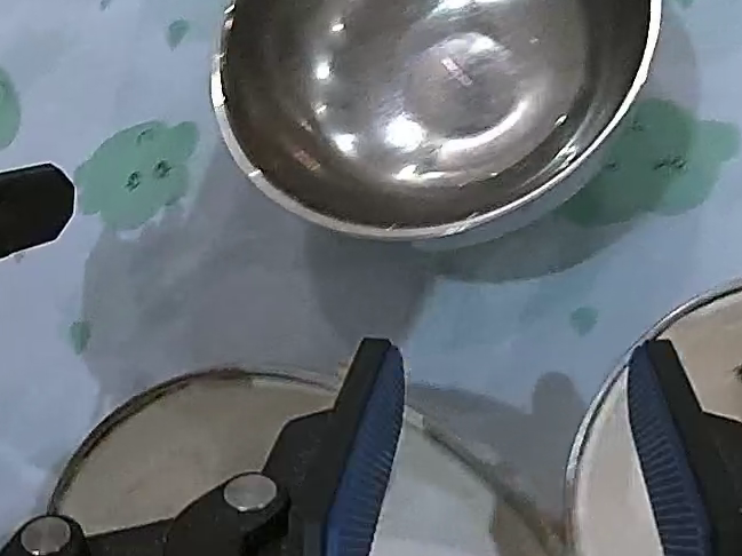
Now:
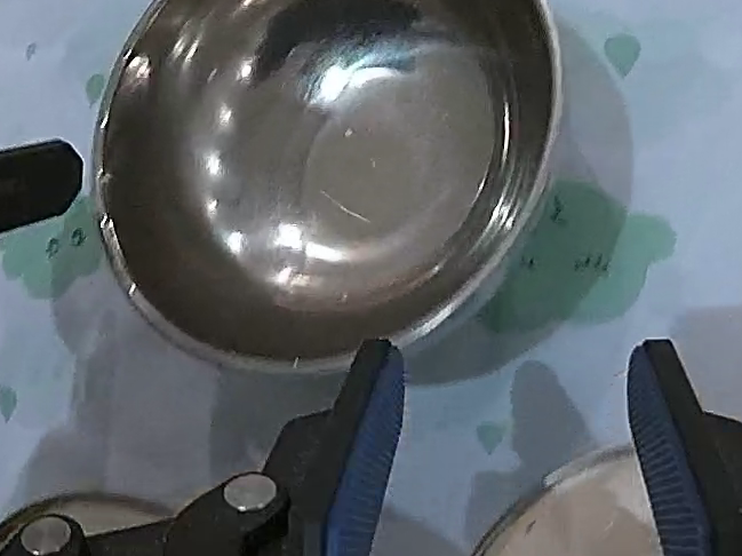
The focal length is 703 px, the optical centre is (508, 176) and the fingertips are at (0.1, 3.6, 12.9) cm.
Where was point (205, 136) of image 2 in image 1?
[319, 46]
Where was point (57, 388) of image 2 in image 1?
[140, 311]
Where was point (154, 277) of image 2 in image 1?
[272, 168]
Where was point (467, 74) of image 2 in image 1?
out of view
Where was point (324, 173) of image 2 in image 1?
[434, 80]
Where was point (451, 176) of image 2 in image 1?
[551, 84]
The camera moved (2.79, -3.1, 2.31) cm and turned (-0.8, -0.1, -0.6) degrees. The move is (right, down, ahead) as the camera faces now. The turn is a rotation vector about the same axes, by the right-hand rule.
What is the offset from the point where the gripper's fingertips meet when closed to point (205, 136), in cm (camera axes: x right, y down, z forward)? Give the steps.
Match in image 1: (319, 46)
Lens distortion: too large to triangulate
Estimated depth ≈ 18.6 cm
Right of the camera ≈ -8.6 cm
Down from the camera ≈ -1.1 cm
From the fingertips = (right, down, depth) - fingertips = (-8.6, -1.1, 18.6) - (0.1, 3.6, 12.9) = (-8.7, -4.7, 5.7) cm
Between the fingers? no
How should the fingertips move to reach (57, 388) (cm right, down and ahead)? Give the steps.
Match in image 1: (140, 311)
Lens distortion: too large to triangulate
Estimated depth ≈ 21.5 cm
Right of the camera ≈ -16.9 cm
Down from the camera ≈ 7.9 cm
From the fingertips = (right, down, depth) - fingertips = (-16.9, 7.9, 21.5) - (0.1, 3.6, 12.9) = (-17.0, 4.3, 8.6) cm
Between the fingers? no
